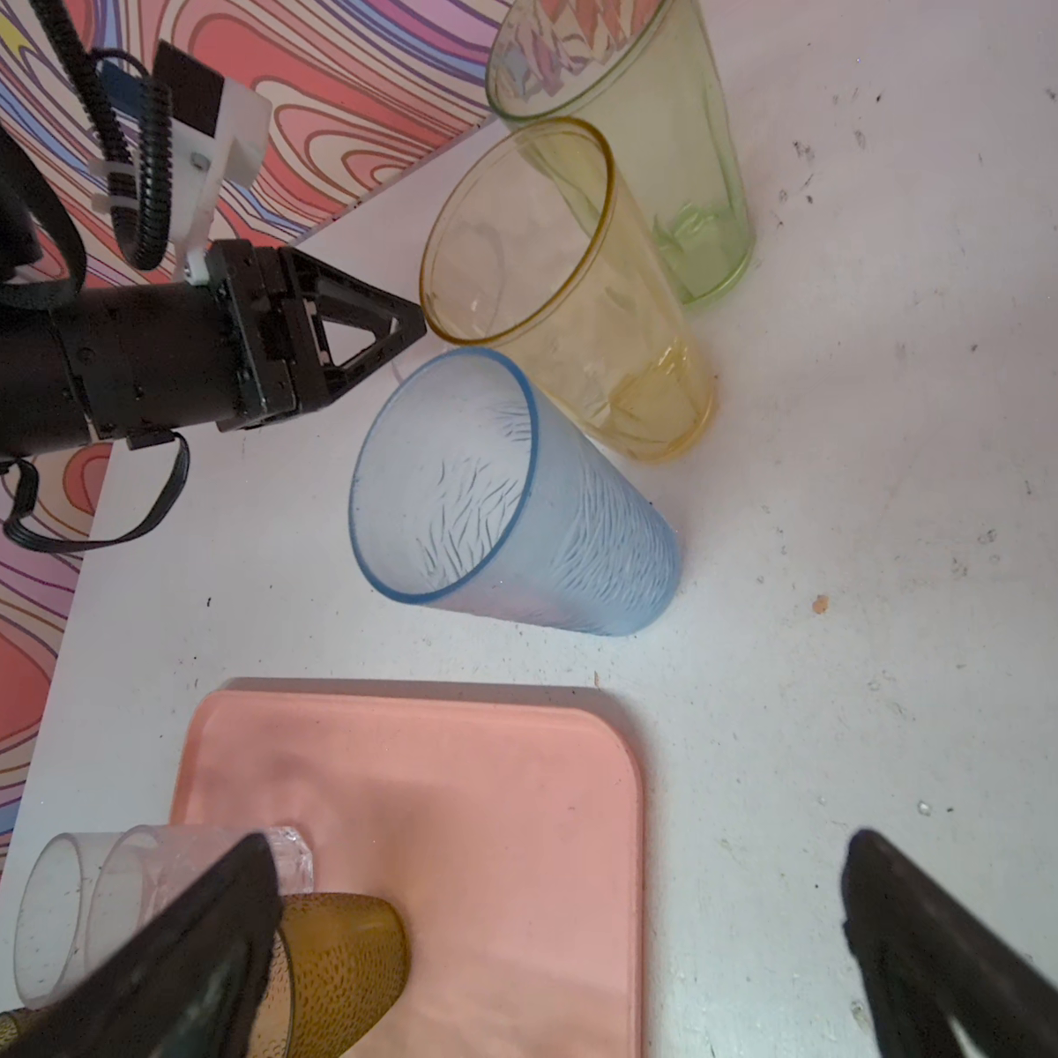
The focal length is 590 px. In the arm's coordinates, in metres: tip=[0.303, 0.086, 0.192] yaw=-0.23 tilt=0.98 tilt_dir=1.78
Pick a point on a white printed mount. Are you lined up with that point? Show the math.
White printed mount: pixel (212, 137)
Going straight down, the gripper lands at: (785, 810)
Error right in the image: about -0.154 m
Error up in the image: about 0.251 m
Image right, in the arm's axes = (cos(yaw), sin(yaw)) = (cos(-0.23), sin(-0.23)) = (0.974, -0.228)
Image up, in the arm's axes = (-sin(yaw), cos(yaw)) = (0.228, 0.974)
Move = error right * image right + error up * image up = -0.154 * (0.974, -0.228) + 0.251 * (0.228, 0.974) = (-0.093, 0.280) m
New position = tip + move = (0.303, 0.086) + (-0.093, 0.280) = (0.210, 0.366) m
Distance to move = sqrt((-0.093)^2 + 0.280^2) = 0.295 m
Lined up (within 0.02 m)? 0.295 >= 0.02, so no
